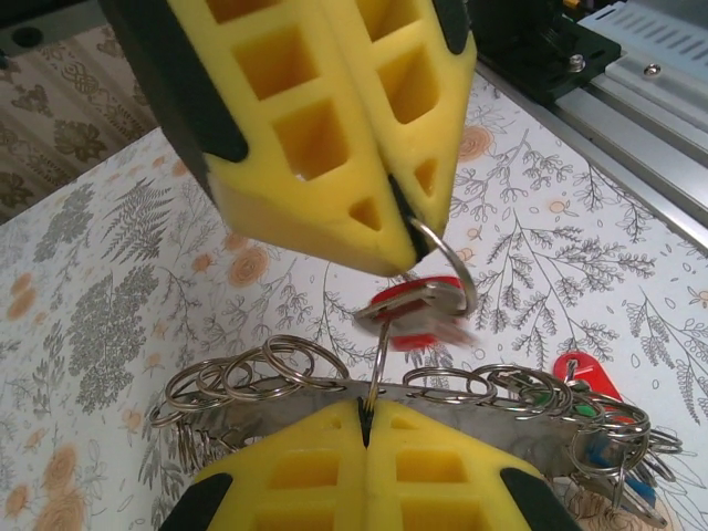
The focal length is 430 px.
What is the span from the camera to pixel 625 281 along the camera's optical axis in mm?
232

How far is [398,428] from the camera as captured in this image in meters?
0.079

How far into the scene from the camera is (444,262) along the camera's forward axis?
286 millimetres

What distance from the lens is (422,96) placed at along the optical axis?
0.253ft

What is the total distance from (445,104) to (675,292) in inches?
8.35

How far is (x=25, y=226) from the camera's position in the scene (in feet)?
1.919

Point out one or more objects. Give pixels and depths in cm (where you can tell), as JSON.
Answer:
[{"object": "keyring", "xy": [266, 418]}, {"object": "red-headed key", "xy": [414, 314], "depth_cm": 10.0}]

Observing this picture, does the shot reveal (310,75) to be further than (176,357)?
No

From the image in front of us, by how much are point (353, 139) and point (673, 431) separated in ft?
0.679

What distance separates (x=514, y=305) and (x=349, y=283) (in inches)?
4.47

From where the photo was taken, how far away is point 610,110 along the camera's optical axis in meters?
0.303

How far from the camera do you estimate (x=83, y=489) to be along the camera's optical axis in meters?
0.298

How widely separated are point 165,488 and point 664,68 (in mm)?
443

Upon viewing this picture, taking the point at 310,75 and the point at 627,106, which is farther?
the point at 627,106

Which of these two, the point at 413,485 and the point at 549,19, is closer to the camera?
the point at 413,485

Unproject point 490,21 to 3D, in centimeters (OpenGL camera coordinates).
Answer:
(11.1, 20.4, -35.6)

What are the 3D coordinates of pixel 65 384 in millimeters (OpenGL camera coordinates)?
(-252, -102, -368)

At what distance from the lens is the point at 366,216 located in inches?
2.90
